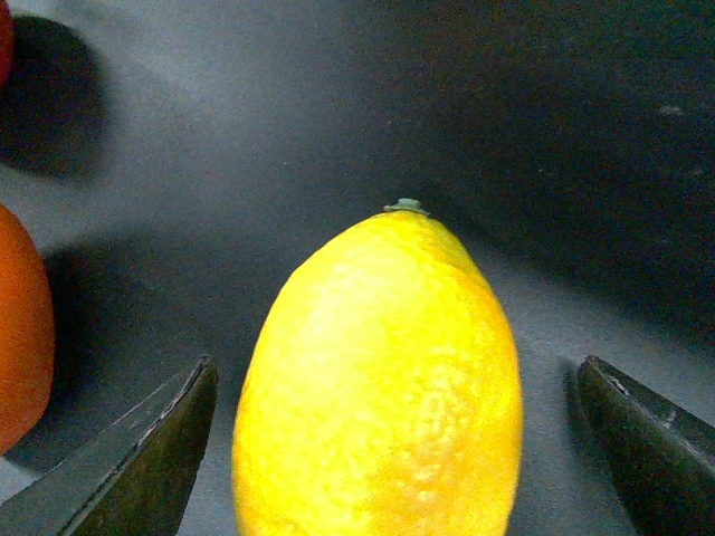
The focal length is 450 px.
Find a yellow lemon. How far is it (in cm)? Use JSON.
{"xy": [380, 380], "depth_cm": 6.8}
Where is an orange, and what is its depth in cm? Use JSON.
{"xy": [17, 324], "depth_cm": 10.9}
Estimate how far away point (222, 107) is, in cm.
14.5
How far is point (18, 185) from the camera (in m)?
0.161
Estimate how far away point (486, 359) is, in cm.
7.3
